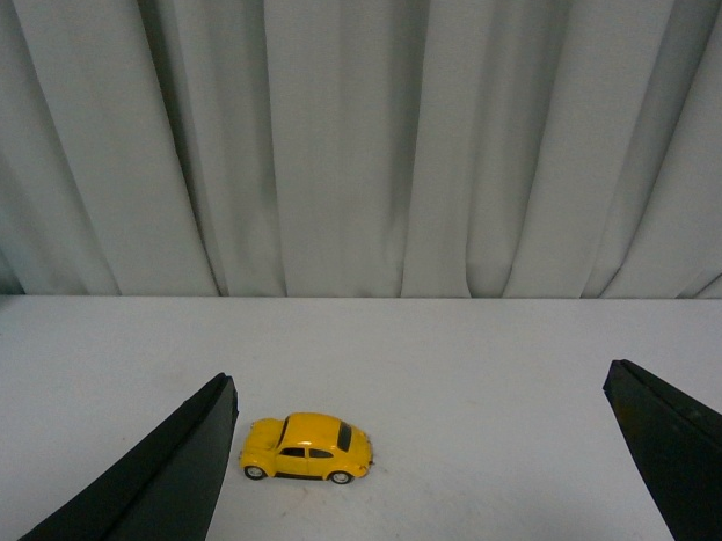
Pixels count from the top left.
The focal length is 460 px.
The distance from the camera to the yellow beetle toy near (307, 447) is 351 millimeters.
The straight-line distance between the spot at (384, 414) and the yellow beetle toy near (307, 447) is 103 millimeters.
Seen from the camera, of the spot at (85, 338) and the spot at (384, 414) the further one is the spot at (85, 338).
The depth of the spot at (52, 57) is 418 millimeters.
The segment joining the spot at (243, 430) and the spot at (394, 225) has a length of 266 millimeters.
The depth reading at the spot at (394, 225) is 524 millimeters.
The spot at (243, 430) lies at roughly 418 millimeters from the camera.
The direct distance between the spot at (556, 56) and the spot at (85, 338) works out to 577 millimeters.
